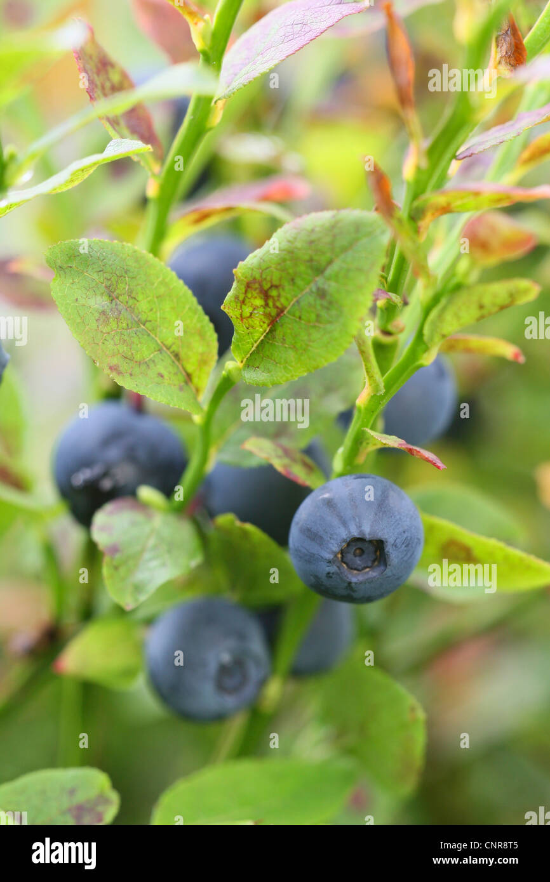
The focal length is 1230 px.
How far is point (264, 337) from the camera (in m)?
0.07
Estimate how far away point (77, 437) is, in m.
0.09
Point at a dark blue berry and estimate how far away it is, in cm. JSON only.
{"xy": [355, 538], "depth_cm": 7.3}
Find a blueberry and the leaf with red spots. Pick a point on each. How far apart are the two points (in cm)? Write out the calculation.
Blueberry: at (115, 457), depth ≈ 8.7 cm
Leaf with red spots: at (303, 294), depth ≈ 6.9 cm
Gap across the image ≈ 1.6 cm
Depth gap = 8.7 - 6.9 = 1.8 cm
Straight-line distance = √(gap across the image² + depth gap²) = √(1.6² + 1.8²) = 2.4 cm
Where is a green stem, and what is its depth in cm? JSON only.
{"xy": [281, 669], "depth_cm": 9.0}
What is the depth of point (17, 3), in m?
0.12
